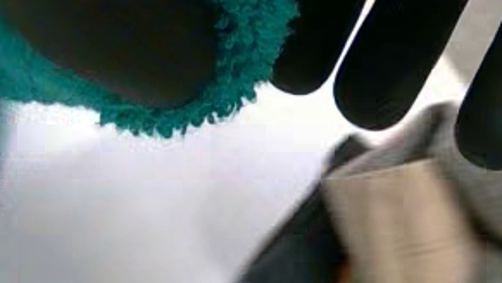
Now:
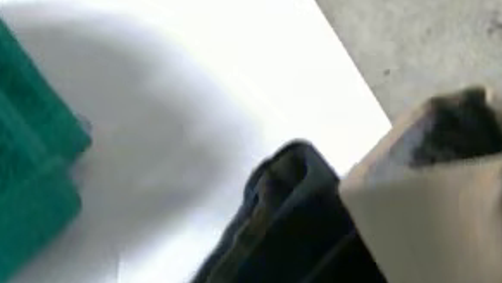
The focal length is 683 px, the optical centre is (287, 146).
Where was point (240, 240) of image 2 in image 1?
[316, 192]
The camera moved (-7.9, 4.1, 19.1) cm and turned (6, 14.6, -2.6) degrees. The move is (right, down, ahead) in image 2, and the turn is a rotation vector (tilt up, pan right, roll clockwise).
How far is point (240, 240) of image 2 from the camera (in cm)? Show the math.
In image 1: (316, 192)
Lens distortion: small
Without the rotation = (316, 192) rotated by (-6, -14.6, 2.6) degrees = (135, 264)
Shift in x = 135 - 240 = -105 px
Pixels from centre = 135 - 287 = -152 px
Depth = (focal length · move right - pixels from centre · move ahead) / shift = (683 · (-7.9) - (-152) · 19.1) / (-105) = (-5395.7 - (-2903.2)) / (-105) = -2492.5 / (-105) = 23.7 cm
